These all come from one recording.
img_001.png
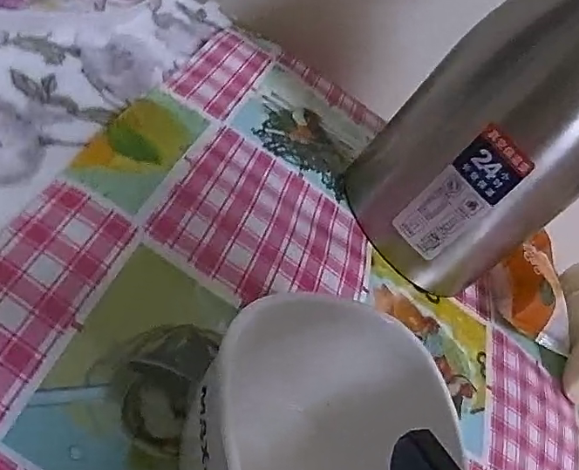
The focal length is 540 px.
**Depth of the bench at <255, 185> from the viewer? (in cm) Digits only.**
31.9

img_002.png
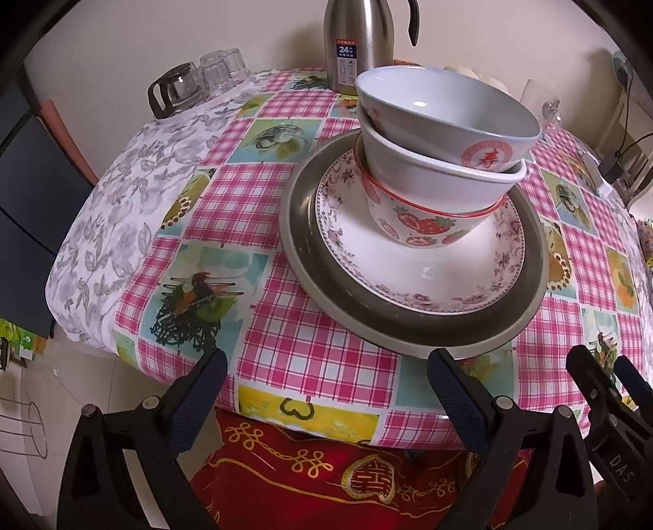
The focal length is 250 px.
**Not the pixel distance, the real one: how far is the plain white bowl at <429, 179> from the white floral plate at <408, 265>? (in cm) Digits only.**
8.4

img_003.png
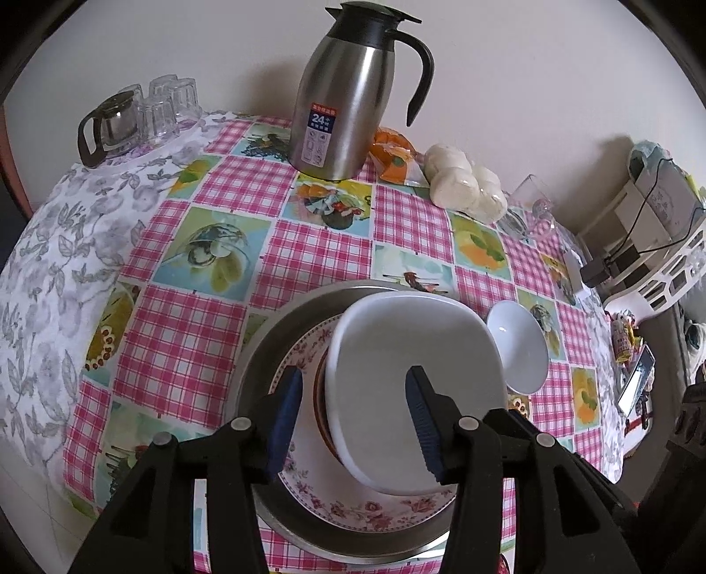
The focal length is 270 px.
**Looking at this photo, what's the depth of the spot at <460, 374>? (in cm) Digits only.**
16.2

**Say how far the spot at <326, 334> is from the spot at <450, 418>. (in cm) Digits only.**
14.0

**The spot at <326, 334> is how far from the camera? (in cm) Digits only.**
20.9

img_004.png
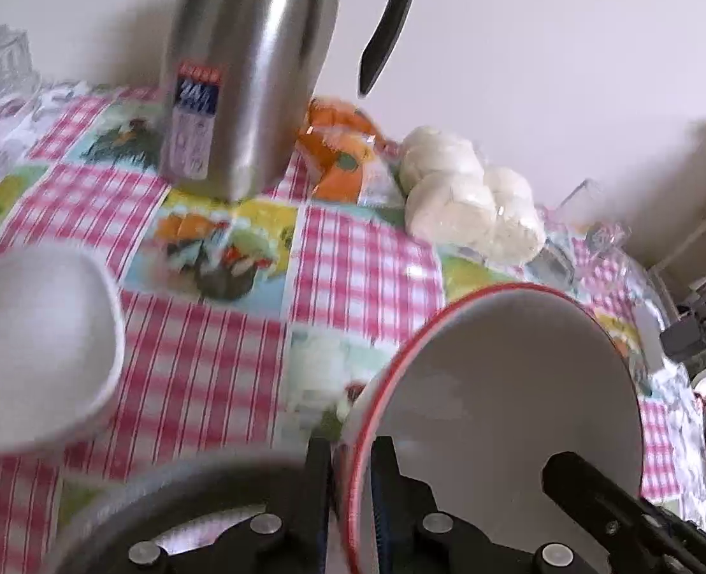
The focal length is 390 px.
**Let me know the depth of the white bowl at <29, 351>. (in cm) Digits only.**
17.9

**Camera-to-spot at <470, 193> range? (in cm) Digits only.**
32.0

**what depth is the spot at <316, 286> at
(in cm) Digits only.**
28.8

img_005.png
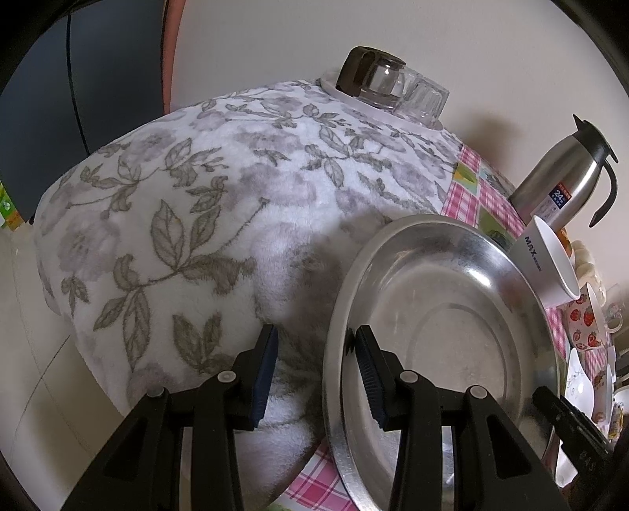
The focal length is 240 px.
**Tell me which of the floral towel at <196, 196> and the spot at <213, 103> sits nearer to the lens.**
floral towel at <196, 196>

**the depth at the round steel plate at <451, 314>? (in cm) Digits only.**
15.5

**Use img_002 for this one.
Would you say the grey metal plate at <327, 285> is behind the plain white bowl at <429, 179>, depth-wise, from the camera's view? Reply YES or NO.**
YES

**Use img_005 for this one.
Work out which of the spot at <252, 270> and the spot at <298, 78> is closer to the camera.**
spot at <252, 270>

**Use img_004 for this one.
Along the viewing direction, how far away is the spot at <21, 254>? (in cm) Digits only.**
15.6

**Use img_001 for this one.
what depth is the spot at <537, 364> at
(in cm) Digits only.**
39.4

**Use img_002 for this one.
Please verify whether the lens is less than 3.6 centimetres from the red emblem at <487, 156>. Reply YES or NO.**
NO

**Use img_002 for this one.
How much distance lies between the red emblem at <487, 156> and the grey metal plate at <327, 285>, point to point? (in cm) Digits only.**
11.6

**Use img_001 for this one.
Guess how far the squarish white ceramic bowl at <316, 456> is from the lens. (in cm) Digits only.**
22.8

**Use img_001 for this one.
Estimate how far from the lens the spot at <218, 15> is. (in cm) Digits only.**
45.1

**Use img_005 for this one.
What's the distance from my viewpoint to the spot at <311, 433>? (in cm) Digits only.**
10.1

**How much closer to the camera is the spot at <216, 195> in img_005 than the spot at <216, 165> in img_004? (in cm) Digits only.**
11.9

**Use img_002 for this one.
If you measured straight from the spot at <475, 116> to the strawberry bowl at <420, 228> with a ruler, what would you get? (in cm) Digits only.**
10.1

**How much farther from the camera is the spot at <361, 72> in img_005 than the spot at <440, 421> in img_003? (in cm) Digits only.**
23.0

